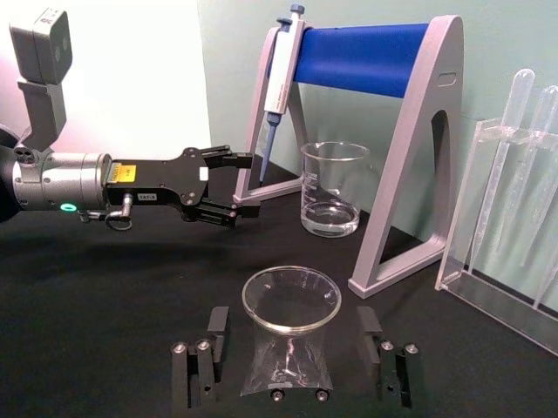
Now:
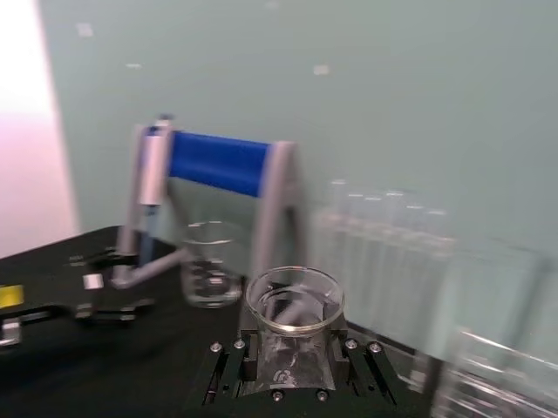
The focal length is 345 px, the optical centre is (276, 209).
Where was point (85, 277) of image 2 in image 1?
[196, 169]
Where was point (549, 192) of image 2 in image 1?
out of view
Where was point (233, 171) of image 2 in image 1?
[371, 67]
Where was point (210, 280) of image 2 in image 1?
[327, 208]
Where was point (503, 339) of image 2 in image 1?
out of view
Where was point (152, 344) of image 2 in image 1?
[258, 258]
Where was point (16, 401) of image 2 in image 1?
[134, 279]
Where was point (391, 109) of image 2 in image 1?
out of view
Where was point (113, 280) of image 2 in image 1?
[232, 196]
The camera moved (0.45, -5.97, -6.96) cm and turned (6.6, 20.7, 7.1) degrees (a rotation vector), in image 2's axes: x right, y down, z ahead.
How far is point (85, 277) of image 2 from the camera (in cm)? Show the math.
Same point in image 1: (196, 169)
Lens distortion: small
Corrected for the turn = (196, 169) rotated by (-6.6, -20.7, -7.1) degrees = (44, 226)
Disparity in y = 226 - 277 = -51 px
Pixels from centre = 226 - 209 = 17 px
Depth = (focal length × move down - pixels from centre × move ahead) / disparity = (345 × (-5.97) - 17 × (-6.96)) / (-51) = (-2059.65 - (-118.32)) / (-51) = -1941.33 / (-51) = 38.1 cm
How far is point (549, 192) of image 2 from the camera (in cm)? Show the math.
Same point in image 1: out of view, so can't triangulate
Estimated depth ≈ 33.9 cm
